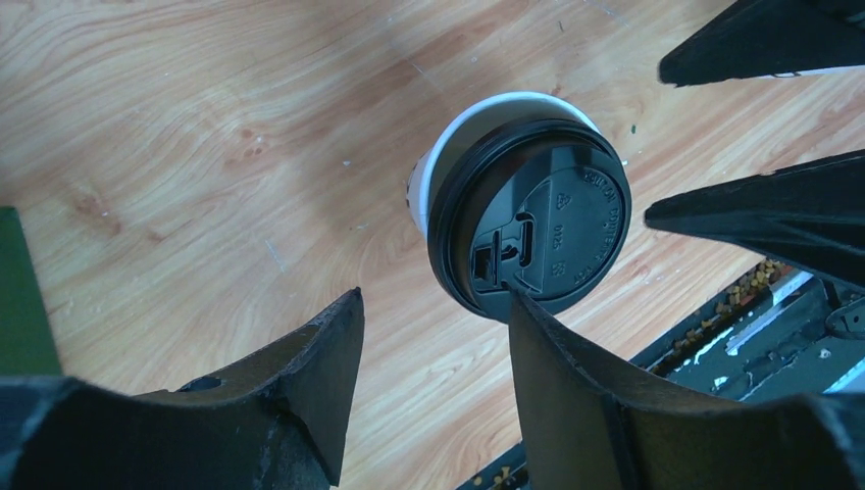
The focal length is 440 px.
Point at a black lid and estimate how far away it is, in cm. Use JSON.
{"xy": [529, 216], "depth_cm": 16.7}
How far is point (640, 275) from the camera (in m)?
0.33
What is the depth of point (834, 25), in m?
0.13
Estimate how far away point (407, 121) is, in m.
0.27
